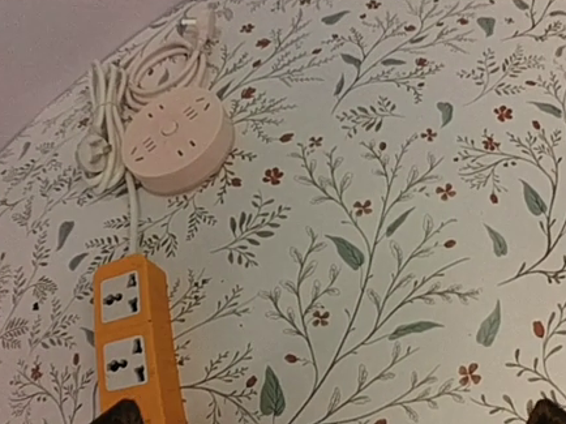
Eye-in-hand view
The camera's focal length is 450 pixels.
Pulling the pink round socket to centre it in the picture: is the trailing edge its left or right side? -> left
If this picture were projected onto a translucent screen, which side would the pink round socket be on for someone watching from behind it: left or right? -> right
